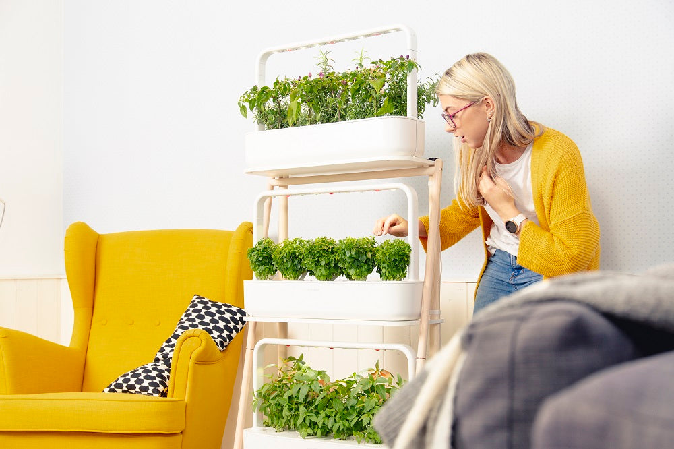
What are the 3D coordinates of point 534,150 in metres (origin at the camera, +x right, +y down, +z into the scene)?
(0.56, -0.21, 1.91)

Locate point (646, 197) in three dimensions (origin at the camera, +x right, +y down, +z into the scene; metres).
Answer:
(0.97, -0.09, 2.12)

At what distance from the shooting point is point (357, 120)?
209cm

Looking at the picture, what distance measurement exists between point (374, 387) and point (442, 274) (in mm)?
534

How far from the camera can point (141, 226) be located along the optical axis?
312 cm

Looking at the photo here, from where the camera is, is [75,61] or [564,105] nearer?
[564,105]

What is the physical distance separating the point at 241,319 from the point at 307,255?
1.59 feet

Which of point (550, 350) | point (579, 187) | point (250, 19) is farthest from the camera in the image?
point (250, 19)

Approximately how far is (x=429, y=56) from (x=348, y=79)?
1.61 ft

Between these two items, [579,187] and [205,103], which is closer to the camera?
[579,187]

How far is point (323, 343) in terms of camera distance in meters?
2.14

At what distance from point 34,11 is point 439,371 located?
3345 mm

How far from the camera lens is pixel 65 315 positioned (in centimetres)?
327

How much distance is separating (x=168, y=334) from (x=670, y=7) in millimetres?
2111

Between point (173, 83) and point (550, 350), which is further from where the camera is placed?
point (173, 83)

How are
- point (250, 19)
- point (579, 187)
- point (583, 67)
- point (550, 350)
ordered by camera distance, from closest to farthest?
point (550, 350)
point (579, 187)
point (583, 67)
point (250, 19)

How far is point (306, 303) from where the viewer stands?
210 cm

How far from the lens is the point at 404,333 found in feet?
8.08

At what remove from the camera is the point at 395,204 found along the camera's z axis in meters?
2.54

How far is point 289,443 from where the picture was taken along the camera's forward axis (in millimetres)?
2133

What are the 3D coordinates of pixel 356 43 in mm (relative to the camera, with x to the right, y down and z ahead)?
(79, -715, 2662)

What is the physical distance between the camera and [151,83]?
3.14 meters

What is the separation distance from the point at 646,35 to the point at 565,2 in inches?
11.4
